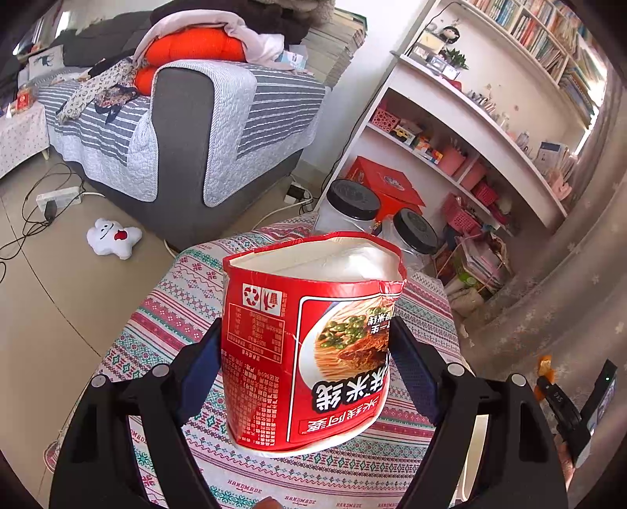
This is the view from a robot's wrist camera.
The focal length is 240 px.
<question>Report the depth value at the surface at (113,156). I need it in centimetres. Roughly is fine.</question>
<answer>44 centimetres</answer>
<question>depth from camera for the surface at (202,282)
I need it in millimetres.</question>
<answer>344 millimetres</answer>
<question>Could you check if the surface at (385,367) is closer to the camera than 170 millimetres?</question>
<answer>Yes</answer>
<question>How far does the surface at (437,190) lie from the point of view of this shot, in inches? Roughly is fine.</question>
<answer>44 inches</answer>
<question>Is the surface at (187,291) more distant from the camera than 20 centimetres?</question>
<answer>Yes</answer>
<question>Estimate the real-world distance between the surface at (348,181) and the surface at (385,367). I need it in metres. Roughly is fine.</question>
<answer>0.36 metres</answer>
